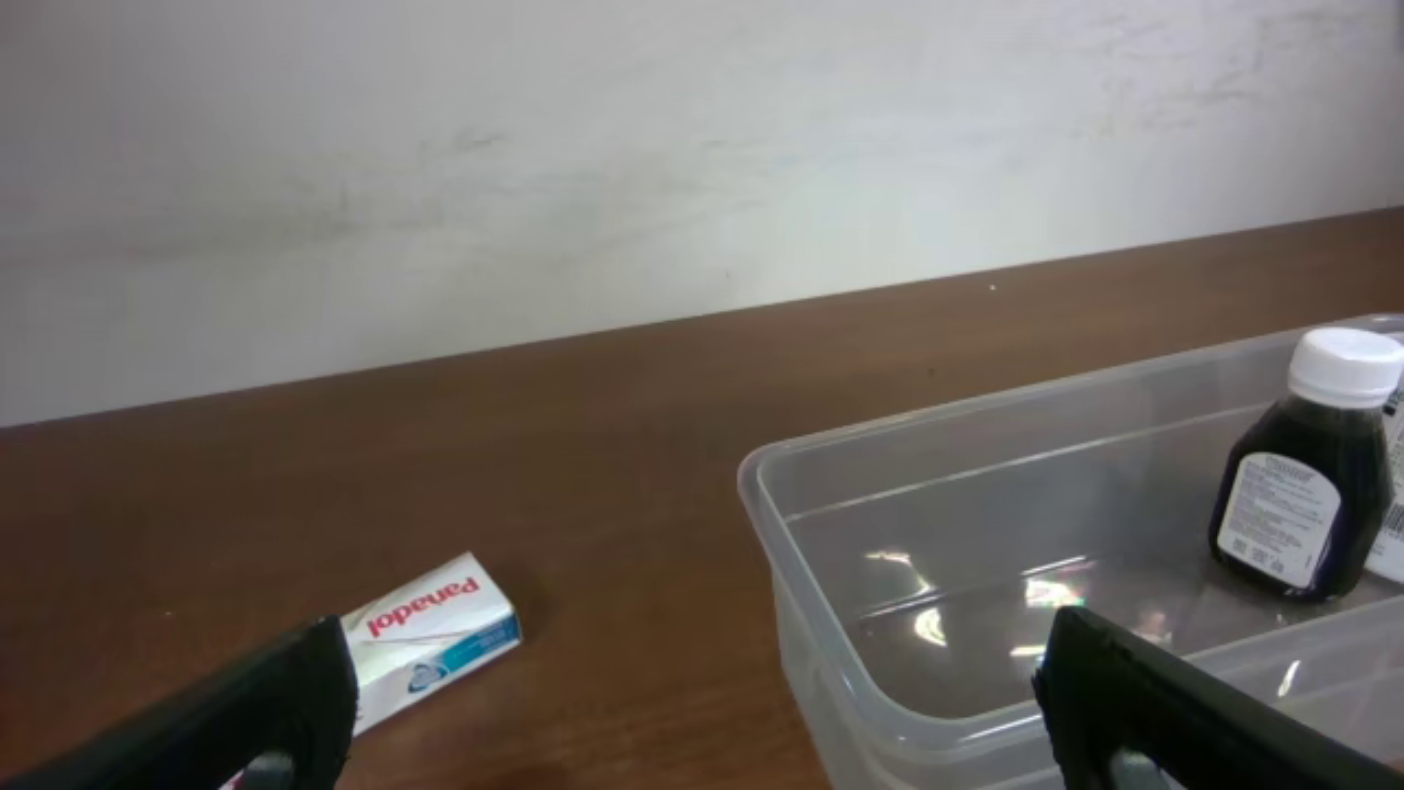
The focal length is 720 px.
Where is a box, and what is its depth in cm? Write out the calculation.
Location: (442, 626)
Opposite edges: (391, 593), (442, 685)
Size in the image = √((442 - 391)² + (685 - 593)²) = 105 px
Actual size ≈ 4.6 cm
Depth = focal length · actual size / size in the image = 720 · 4.6 / 105 = 31.5 cm
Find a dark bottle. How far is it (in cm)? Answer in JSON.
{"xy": [1308, 483], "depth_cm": 27.5}
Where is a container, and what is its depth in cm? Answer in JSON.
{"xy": [968, 514], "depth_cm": 30.1}
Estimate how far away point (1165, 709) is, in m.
0.07
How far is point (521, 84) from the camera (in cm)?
52.4
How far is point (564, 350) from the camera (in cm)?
59.7
